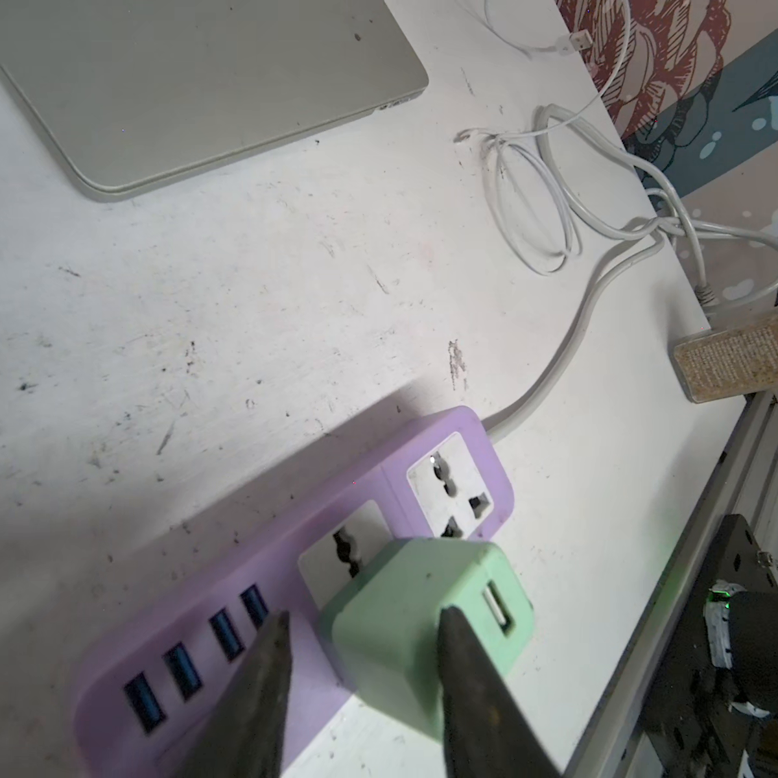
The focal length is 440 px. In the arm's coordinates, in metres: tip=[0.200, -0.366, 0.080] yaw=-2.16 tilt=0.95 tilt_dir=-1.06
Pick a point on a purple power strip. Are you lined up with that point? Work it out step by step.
Purple power strip: at (125, 752)
Going straight down, the gripper lands at: (252, 600)
Offset right in the image ≈ -0.037 m
Offset up in the image ≈ -0.025 m
Image right, in the arm's axes = (cos(yaw), sin(yaw)) = (cos(-2.16), sin(-2.16)) = (-0.556, -0.831)
Image up, in the arm's axes = (-sin(yaw), cos(yaw)) = (0.831, -0.556)
Move = offset right × image right + offset up × image up = -0.037 × (-0.556, -0.831) + (-0.025) × (0.831, -0.556) = (0.000, 0.045) m
New position = tip + move = (0.200, -0.366) + (0.000, 0.045) = (0.200, -0.321) m
Distance to move = √(0.000² + 0.045²) = 0.045 m
Lined up (within 0.02 m)? 0.045 ≥ 0.02, so no
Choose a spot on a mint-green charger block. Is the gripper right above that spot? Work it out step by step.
Mint-green charger block: at (428, 574)
Going straight down, the gripper lands at: (252, 600)
Offset right in the image ≈ 0.026 m
Offset up in the image ≈ 0.009 m
Image right, in the arm's axes = (cos(yaw), sin(yaw)) = (cos(-2.16), sin(-2.16)) = (-0.556, -0.831)
Image up, in the arm's axes = (-sin(yaw), cos(yaw)) = (0.831, -0.556)
Move = offset right × image right + offset up × image up = 0.026 × (-0.556, -0.831) + 0.009 × (0.831, -0.556) = (-0.007, -0.027) m
New position = tip + move = (0.200, -0.366) + (-0.007, -0.027) = (0.193, -0.393) m
Distance to move = √((-0.007)² + (-0.027)²) = 0.028 m
Lined up (within 0.02 m)? 0.028 ≥ 0.02, so no
